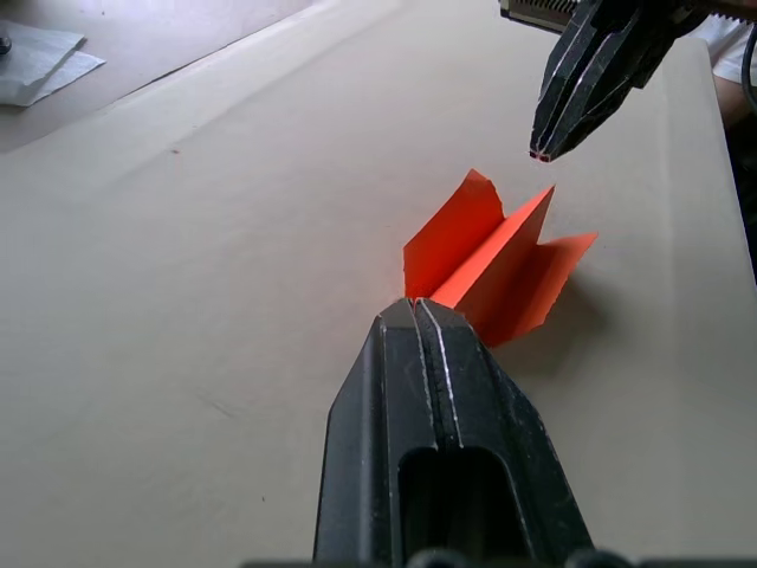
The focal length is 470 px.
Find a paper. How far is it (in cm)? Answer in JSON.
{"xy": [477, 260], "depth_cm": 19.1}
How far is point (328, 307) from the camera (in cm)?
20.1
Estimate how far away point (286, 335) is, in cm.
18.7
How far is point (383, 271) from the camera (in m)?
0.22
